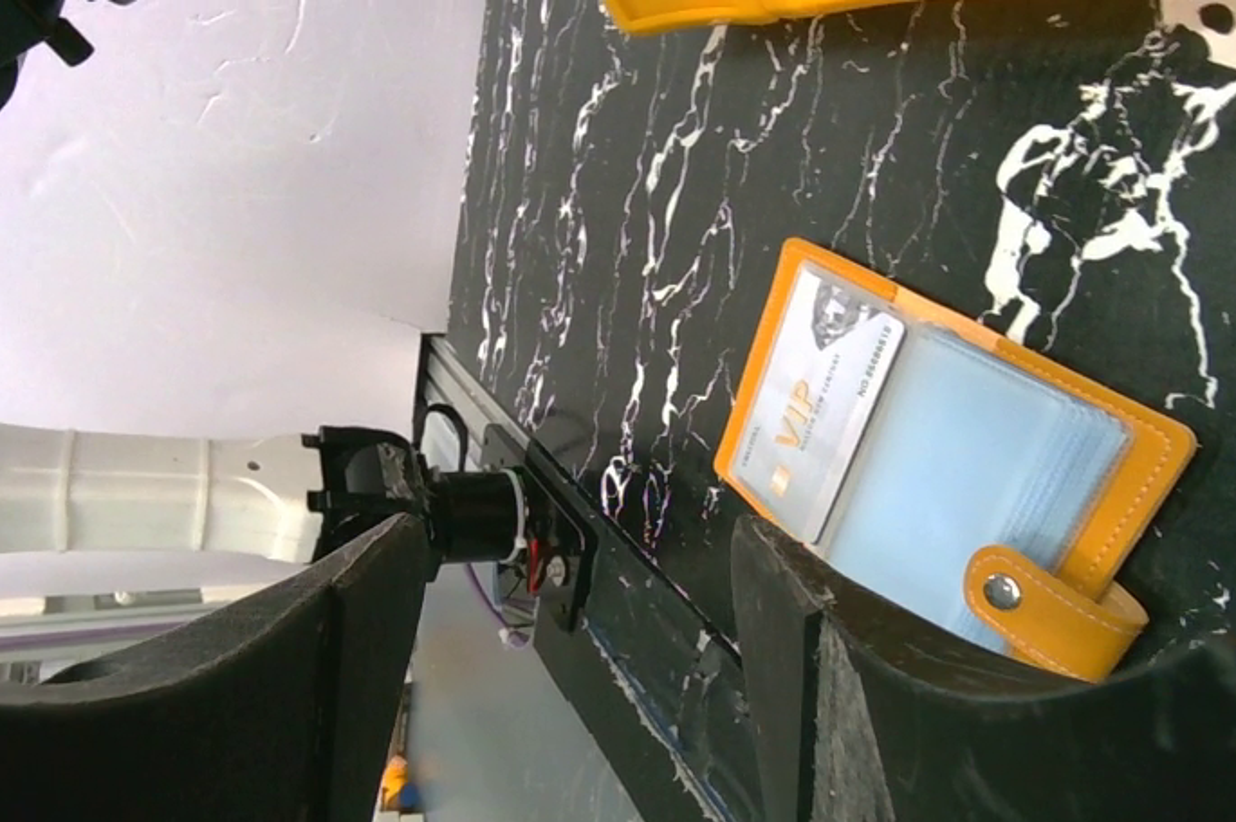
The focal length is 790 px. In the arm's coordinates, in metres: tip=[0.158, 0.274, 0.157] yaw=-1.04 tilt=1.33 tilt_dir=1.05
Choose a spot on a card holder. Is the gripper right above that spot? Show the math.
Card holder: pixel (930, 451)
Going straight down, the gripper lands at: (1020, 531)
Gap right in the picture: about -0.026 m
Gap up in the picture: about 0.025 m
Picture right, in the arm's axes = (cos(yaw), sin(yaw)) = (cos(-1.04), sin(-1.04)) = (0.506, -0.862)
Picture up, in the arm's axes = (-sin(yaw), cos(yaw)) = (0.862, 0.506)
Move = gap right * picture right + gap up * picture up = -0.026 * (0.506, -0.862) + 0.025 * (0.862, 0.506) = (0.008, 0.035) m
Goal = tip + move = (0.158, 0.274) + (0.008, 0.035) = (0.166, 0.309) m
Length of the move = sqrt(0.008^2 + 0.035^2) = 0.036 m
Lined up (within 0.02 m)? 0.036 >= 0.02, so no
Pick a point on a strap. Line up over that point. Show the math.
Strap: pixel (1067, 631)
Going straight down, the gripper lands at: (1020, 531)
Gap right in the picture: about 0.015 m
Gap up in the picture: about -0.024 m
Picture right, in the arm's axes = (cos(yaw), sin(yaw)) = (cos(-1.04), sin(-1.04)) = (0.506, -0.862)
Picture up, in the arm's axes = (-sin(yaw), cos(yaw)) = (0.862, 0.506)
Move = gap right * picture right + gap up * picture up = 0.015 * (0.506, -0.862) + (-0.024) * (0.862, 0.506) = (-0.013, -0.025) m
Goal = tip + move = (0.158, 0.274) + (-0.013, -0.025) = (0.145, 0.249) m
Length of the move = sqrt((-0.013)^2 + (-0.025)^2) = 0.028 m
Lined up already (within 0.02 m)? 0.028 >= 0.02, so no
